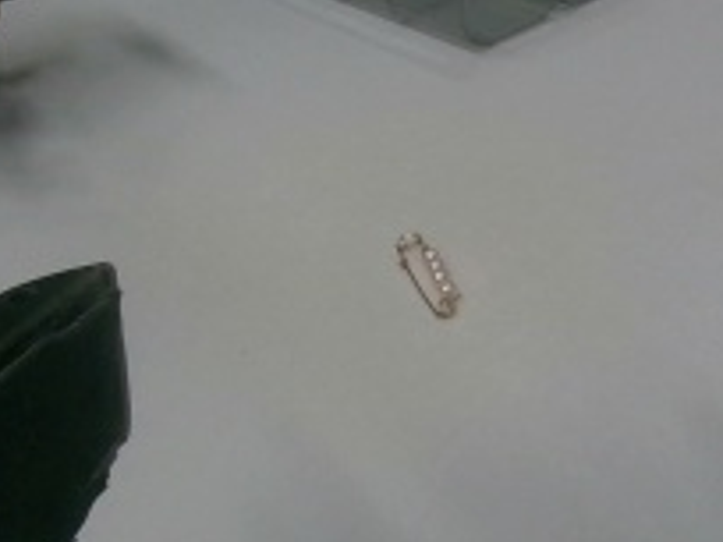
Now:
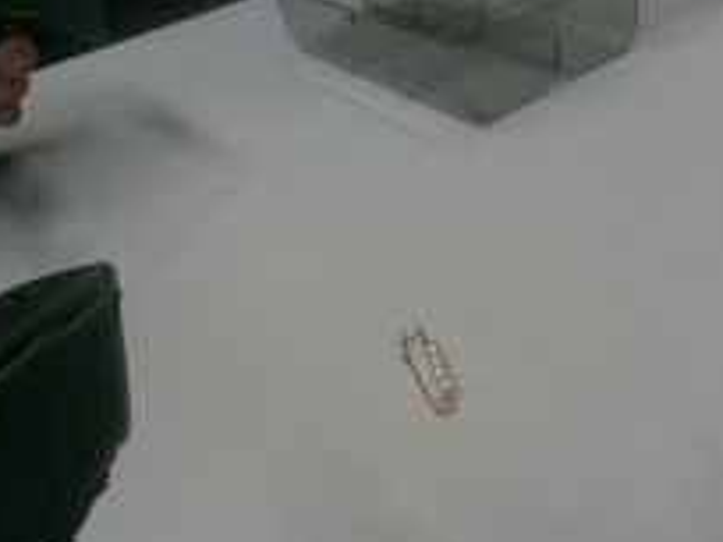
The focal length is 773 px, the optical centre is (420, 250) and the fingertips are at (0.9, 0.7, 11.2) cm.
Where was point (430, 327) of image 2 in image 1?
[428, 234]
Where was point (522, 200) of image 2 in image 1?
[522, 120]
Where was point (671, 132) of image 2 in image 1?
[675, 58]
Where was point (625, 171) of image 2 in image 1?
[628, 94]
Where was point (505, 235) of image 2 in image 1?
[504, 152]
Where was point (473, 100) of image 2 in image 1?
[470, 24]
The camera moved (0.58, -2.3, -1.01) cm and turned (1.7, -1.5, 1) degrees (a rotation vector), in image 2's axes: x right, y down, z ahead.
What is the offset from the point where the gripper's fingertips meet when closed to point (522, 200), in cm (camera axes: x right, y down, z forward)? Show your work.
Same point in image 1: (522, 120)
Lens distortion: small
With the camera's turn undone = (522, 120) rotated by (-1.7, 1.5, -1) degrees = (540, 141)
Parallax in y = 141 − 200 = -59 px
Pixels from centre = 141 − 250 = -109 px
Depth = (focal length × move down − pixels from centre × move ahead) ÷ parallax = (773 × (-2.3) − (-109) × (-1.01)) ÷ (-59) = (-1777.9 − 110.09) ÷ (-59) = -1887.99 ÷ (-59) = 32.0 cm
Right of the camera = (x − centre x) × depth ÷ focal length = (522 − 420) × 32.0 ÷ 773 = 4.2 cm
Down from the camera = (y − centre y) × depth ÷ focal length = (200 − 250) × 32.0 ÷ 773 = -2.1 cm
Offset = (right, down, depth) − fingertips = (4.2, -2.1, 32.0) − (0.9, 0.7, 11.2) = (3.3, -2.8, 20.8) cm
If I closed now, would that point be between the fingertips? no
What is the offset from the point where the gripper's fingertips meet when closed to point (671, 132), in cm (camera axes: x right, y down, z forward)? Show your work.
Same point in image 1: (675, 58)
Lens distortion: small
With the camera's turn undone = (675, 58) rotated by (-1.7, 1.5, -1) degrees = (693, 76)
Parallax in y = 76 − 132 = -56 px
Pixels from centre = 76 − 250 = -174 px
Depth = (focal length × move down − pixels from centre × move ahead) ÷ parallax = (773 × (-2.3) − (-174) × (-1.01)) ÷ (-56) = (-1777.9 − 175.74) ÷ (-56) = -1953.64 ÷ (-56) = 34.9 cm
Right of the camera = (x − centre x) × depth ÷ focal length = (671 − 420) × 34.9 ÷ 773 = 11.3 cm
Down from the camera = (y − centre y) × depth ÷ focal length = (132 − 250) × 34.9 ÷ 773 = -5.3 cm
Offset = (right, down, depth) − fingertips = (11.3, -5.3, 34.9) − (0.9, 0.7, 11.2) = (10.4, -6.0, 23.7) cm
If I closed now, would that point be between the fingertips? no
